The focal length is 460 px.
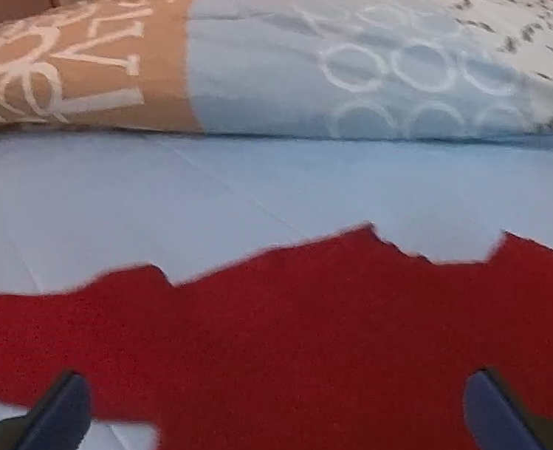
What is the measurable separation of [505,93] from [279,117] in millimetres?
329

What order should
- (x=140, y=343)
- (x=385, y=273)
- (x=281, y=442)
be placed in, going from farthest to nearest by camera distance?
(x=385, y=273) → (x=140, y=343) → (x=281, y=442)

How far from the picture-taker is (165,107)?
2.086ft

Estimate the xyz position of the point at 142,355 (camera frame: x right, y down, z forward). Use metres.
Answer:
(-0.101, 0.097, 0.323)

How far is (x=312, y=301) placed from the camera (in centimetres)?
36.5

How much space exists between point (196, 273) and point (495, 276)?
274 mm

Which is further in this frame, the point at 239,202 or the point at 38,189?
the point at 38,189

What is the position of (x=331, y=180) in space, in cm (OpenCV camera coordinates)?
(6.5, -5.3, 54.1)

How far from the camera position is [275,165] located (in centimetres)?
57.9

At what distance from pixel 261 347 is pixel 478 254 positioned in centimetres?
23.4

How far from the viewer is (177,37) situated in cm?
64.1

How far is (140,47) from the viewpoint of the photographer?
63.8cm

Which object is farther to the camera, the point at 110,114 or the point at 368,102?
the point at 110,114

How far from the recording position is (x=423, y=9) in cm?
74.3

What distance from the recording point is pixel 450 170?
0.549 m

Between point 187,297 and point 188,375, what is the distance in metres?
0.087

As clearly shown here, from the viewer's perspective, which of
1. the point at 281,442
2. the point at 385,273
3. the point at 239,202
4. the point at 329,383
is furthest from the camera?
the point at 239,202

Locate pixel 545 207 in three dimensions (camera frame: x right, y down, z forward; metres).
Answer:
(0.318, -0.023, 0.473)

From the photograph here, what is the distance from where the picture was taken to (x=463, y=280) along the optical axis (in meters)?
0.374

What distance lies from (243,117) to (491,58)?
1.246 feet

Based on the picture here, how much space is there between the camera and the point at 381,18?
671 millimetres

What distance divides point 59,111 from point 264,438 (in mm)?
623

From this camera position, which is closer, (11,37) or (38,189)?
(38,189)
